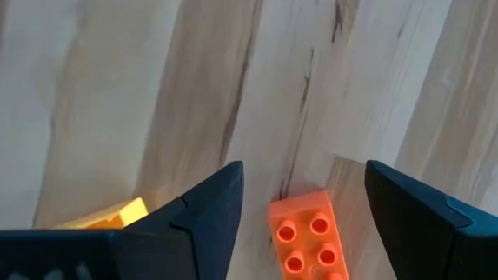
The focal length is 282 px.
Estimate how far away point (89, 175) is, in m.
0.15
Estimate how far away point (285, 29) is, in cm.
14.3
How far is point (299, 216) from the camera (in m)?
0.13
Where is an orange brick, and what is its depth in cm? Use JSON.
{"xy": [307, 236], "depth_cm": 12.8}
